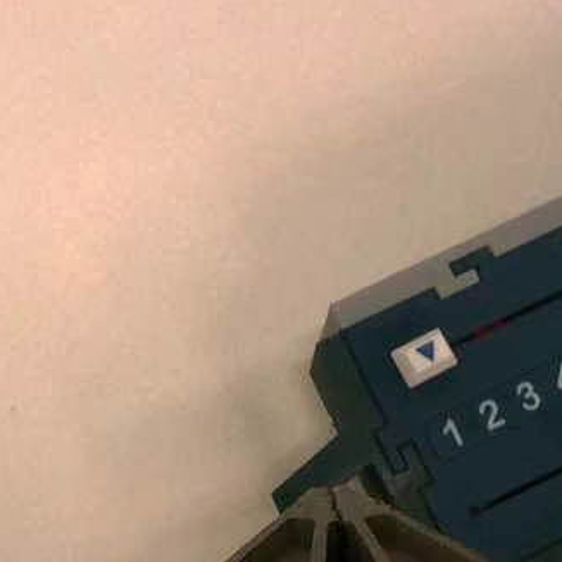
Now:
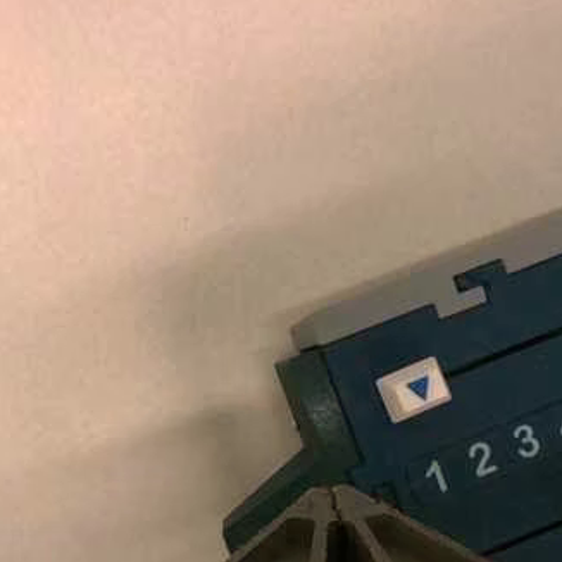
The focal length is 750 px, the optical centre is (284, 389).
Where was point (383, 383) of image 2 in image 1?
[397, 354]
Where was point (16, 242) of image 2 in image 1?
[83, 289]
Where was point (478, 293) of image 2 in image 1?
[471, 275]
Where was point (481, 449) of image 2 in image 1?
[489, 405]
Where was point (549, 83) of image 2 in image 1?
[527, 116]
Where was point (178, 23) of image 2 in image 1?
[207, 101]
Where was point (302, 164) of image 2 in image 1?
[320, 203]
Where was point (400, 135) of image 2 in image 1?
[402, 171]
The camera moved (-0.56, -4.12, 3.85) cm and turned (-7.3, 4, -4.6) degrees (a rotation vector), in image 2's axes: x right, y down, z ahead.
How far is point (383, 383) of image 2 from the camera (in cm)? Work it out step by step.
Match in image 1: (397, 354)
Lens distortion: small
Without the rotation = (397, 354) rotated by (7.3, -4, 4.6) degrees = (351, 265)
Parallax in y = 265 − 383 = -118 px
Pixels from centre = 265 − 389 = -124 px
Depth = (focal length × move down − pixels from centre × move ahead) ÷ parallax = (750 × (-4.12) − (-124) × 3.85) ÷ (-118) = (-3090 − (-477.4)) ÷ (-118) = -2612.6 ÷ (-118) = 22.1 cm
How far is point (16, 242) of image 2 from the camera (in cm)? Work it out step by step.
Match in image 1: (83, 289)
Lens distortion: small
Without the rotation = (83, 289) rotated by (7.3, -4, 4.6) degrees = (32, 167)
Parallax in y = 167 − 242 = -75 px
Pixels from centre = 167 − 389 = -222 px
Depth = (focal length × move down − pixels from centre × move ahead) ÷ parallax = (750 × (-4.12) − (-222) × 3.85) ÷ (-75) = (-3090 − (-854.7)) ÷ (-75) = -2235.3 ÷ (-75) = 29.8 cm
